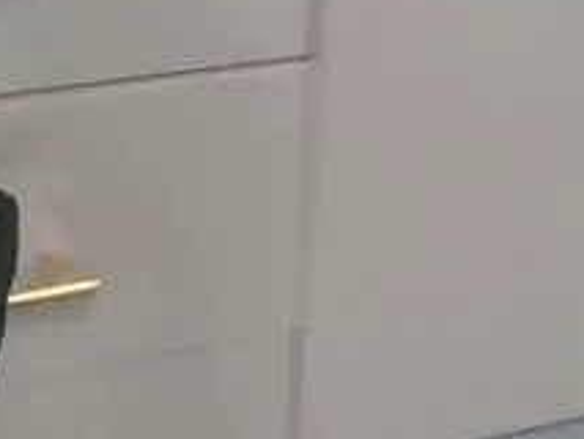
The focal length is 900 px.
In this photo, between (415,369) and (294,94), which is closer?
(294,94)

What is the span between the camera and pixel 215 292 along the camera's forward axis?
1.783ft

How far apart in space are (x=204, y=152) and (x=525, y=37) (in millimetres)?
180

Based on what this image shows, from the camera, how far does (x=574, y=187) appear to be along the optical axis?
1.876ft

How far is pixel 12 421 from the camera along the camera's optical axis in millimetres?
574

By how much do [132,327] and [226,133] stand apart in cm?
15.1

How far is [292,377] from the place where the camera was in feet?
2.047

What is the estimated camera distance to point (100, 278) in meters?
0.508

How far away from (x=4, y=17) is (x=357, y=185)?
0.714 ft

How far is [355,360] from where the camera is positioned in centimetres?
63.3

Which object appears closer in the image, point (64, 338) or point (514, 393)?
point (64, 338)

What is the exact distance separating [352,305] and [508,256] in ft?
0.365

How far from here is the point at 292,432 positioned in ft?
2.201

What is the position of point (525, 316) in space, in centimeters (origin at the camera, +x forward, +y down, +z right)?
(65.9, 7.3, 17.2)

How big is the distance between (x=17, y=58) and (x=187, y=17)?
0.261ft

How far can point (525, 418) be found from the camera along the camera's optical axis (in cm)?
77.0

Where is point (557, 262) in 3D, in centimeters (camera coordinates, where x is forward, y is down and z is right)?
(62.2, 3.1, 18.5)

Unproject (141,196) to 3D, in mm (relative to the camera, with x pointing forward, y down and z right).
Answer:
(476, -12, -81)

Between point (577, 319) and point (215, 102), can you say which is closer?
point (215, 102)

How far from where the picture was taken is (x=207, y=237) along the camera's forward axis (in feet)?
1.672

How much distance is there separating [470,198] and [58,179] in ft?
0.813
